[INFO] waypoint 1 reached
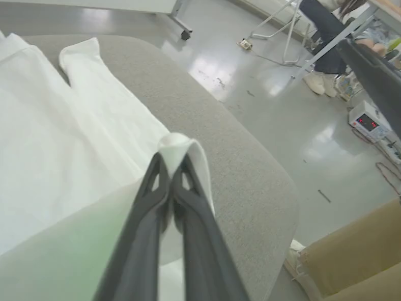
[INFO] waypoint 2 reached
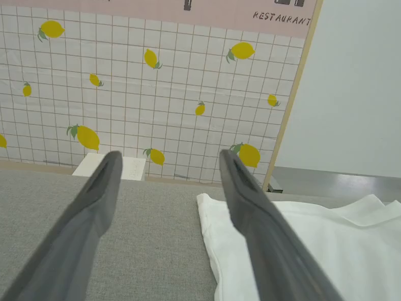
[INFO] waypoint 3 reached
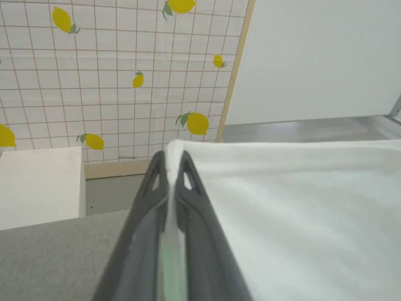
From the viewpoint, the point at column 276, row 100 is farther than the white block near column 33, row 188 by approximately 59 cm.
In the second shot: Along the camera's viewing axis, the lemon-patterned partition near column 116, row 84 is 81 cm out.
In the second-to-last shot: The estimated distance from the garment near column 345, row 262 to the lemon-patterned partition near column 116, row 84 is 75 cm.
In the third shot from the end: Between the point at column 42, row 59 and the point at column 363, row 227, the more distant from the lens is the point at column 363, row 227.
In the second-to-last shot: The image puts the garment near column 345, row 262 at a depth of 32 cm.
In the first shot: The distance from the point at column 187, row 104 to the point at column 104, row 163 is 22 cm.
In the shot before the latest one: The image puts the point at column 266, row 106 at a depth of 89 cm.
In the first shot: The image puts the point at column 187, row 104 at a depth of 43 cm.
